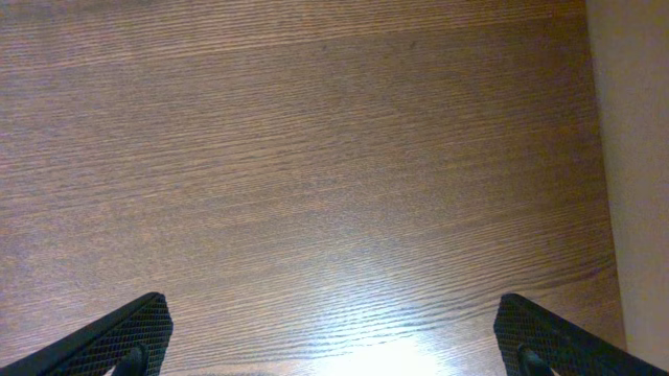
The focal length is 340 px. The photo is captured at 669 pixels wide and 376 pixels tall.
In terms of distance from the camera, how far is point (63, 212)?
0.254m

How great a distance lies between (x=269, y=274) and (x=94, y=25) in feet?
0.774

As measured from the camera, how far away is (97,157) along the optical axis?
0.846 ft

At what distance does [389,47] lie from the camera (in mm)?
300

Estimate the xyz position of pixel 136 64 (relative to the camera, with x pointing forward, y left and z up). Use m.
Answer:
(0.261, 0.151, 0.095)

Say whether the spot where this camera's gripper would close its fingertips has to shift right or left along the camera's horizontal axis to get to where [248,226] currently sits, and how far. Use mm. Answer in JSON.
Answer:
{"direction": "left", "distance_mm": 69}

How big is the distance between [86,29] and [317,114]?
7.33 inches

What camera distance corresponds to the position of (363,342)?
30.2 centimetres

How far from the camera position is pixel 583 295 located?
0.347 meters

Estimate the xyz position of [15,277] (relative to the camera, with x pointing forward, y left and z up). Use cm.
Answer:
(24.9, 23.4, -6.7)

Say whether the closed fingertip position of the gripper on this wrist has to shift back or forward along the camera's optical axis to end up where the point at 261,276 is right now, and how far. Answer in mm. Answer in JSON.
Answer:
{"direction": "forward", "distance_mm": 188}

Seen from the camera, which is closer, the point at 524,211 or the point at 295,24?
the point at 295,24

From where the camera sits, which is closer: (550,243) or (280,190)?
(280,190)

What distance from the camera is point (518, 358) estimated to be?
0.084 metres

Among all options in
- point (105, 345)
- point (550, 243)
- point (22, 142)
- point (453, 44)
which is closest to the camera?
point (105, 345)

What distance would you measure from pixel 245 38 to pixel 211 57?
32mm

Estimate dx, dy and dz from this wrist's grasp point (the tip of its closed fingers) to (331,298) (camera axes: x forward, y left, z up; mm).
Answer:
(200, -1, -62)

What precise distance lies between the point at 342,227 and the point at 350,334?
96 millimetres

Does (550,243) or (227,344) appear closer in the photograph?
(227,344)

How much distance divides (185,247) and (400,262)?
18.4cm

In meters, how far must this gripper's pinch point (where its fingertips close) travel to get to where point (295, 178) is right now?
0.199

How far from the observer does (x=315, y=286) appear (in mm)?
292

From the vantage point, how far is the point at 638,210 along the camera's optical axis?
32.8 cm

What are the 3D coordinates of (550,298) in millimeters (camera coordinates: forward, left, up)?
(339, -221, -113)

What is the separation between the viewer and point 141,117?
26.3 centimetres

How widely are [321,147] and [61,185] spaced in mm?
202

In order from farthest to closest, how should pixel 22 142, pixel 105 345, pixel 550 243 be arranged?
pixel 550 243 > pixel 22 142 > pixel 105 345
